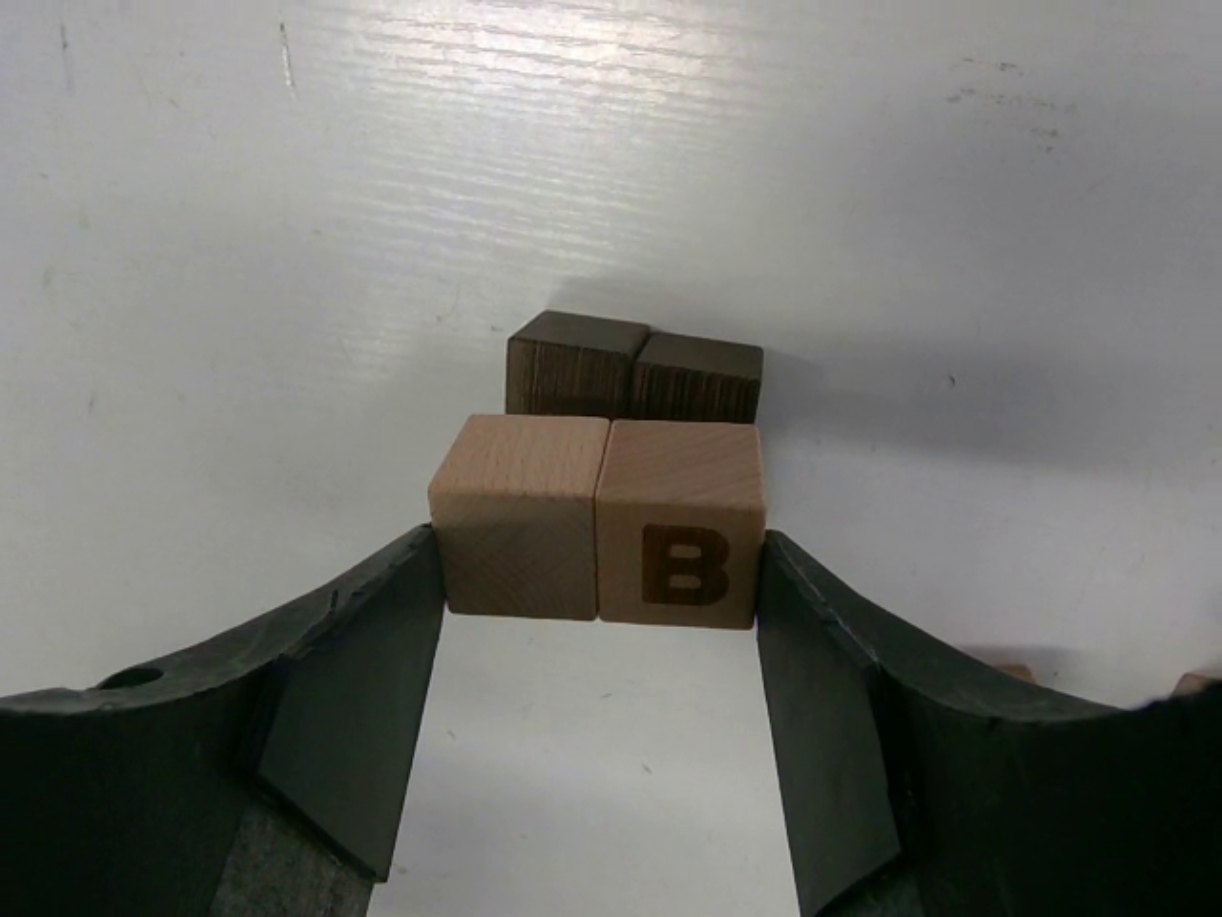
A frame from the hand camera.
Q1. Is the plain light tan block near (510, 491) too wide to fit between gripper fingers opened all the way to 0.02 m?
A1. yes

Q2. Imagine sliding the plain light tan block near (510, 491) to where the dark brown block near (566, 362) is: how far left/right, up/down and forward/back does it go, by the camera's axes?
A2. 0.007 m to the right, then 0.028 m up, then 0.037 m forward

